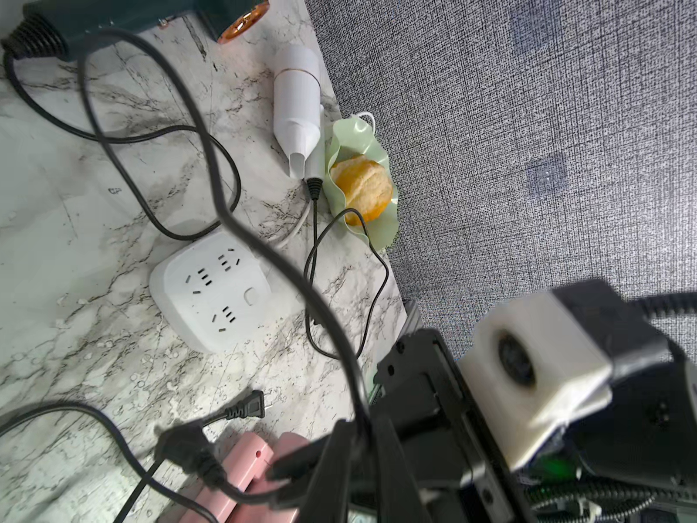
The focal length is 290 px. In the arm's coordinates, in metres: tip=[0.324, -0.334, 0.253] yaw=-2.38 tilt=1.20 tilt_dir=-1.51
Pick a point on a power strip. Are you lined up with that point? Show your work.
Power strip: pixel (211, 289)
Spot straight below the gripper: (82, 399)
Offset right in the image ≈ 0.066 m
Offset up in the image ≈ 0.086 m
Image right, in the arm's axes = (cos(yaw), sin(yaw)) = (cos(-2.38), sin(-2.38)) = (-0.724, -0.690)
Image up, in the arm's axes = (-sin(yaw), cos(yaw)) = (0.690, -0.724)
Move = offset right × image right + offset up × image up = 0.066 × (-0.724, -0.690) + 0.086 × (0.690, -0.724) = (0.012, -0.108) m
Goal = tip + move = (0.324, -0.334) + (0.012, -0.108) = (0.336, -0.442) m
Length of the move = √(0.012² + (-0.108)²) = 0.109 m
Lined up (within 0.02 m)? 0.109 ≥ 0.02, so no
